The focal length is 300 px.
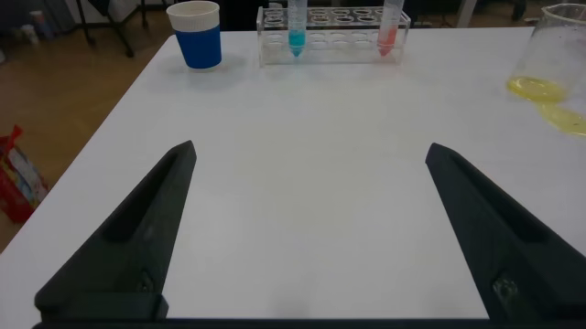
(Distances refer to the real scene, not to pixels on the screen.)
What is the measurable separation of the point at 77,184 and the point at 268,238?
0.21 metres

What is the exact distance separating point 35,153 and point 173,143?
1.58 m

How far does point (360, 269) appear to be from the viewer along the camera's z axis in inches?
9.36

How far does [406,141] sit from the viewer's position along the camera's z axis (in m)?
0.35

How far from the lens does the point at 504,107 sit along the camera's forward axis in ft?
1.32

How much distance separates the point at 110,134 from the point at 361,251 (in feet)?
1.06

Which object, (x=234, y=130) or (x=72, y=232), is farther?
(x=234, y=130)

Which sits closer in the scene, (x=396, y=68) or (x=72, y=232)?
(x=72, y=232)

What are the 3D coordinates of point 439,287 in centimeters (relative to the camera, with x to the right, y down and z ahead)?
(11.7, 9.6, 22.6)

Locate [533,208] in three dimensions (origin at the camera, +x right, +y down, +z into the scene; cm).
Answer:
(23.4, 4.3, 27.9)

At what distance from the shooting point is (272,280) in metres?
0.23

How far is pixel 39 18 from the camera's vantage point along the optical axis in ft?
8.01

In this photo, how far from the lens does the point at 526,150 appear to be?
0.34 meters

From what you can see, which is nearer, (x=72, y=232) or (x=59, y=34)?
(x=72, y=232)

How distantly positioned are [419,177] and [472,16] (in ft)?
11.02

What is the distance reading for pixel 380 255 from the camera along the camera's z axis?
246 millimetres

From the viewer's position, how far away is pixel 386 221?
0.885ft
